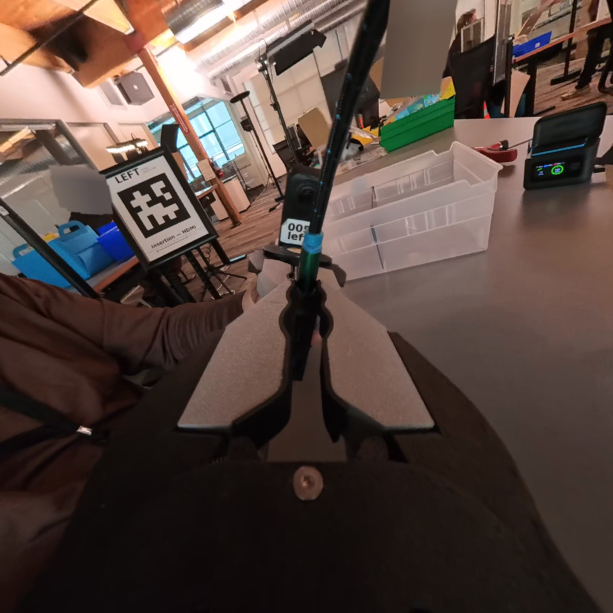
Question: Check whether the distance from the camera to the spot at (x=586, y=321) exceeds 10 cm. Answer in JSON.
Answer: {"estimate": true}

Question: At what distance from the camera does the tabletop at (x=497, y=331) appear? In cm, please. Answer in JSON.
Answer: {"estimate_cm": 23.8}

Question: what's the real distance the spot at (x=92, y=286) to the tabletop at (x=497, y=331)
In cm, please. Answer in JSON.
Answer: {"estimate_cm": 166.1}

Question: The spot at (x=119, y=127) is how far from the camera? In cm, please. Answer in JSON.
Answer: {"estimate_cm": 473.0}

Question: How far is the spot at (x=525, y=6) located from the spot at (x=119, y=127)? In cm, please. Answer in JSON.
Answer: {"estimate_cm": 739.4}

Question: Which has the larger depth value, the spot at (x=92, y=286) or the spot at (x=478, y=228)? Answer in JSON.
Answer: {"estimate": "spot at (x=92, y=286)"}

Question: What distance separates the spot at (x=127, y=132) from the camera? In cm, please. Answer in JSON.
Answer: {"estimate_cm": 489.7}

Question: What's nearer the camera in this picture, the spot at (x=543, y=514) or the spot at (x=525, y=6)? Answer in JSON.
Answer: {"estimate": "spot at (x=543, y=514)"}

